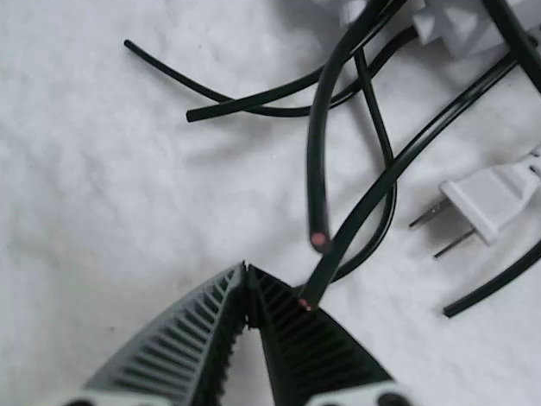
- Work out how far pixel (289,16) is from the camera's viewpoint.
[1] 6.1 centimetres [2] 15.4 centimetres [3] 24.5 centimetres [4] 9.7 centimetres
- [2]
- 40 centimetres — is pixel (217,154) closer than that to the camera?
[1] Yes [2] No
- [1]
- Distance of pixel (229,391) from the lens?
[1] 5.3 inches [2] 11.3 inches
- [1]
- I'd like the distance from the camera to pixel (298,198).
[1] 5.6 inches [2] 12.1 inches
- [1]
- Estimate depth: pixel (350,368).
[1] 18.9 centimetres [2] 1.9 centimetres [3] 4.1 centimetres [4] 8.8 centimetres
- [4]
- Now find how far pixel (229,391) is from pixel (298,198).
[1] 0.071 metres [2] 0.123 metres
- [1]
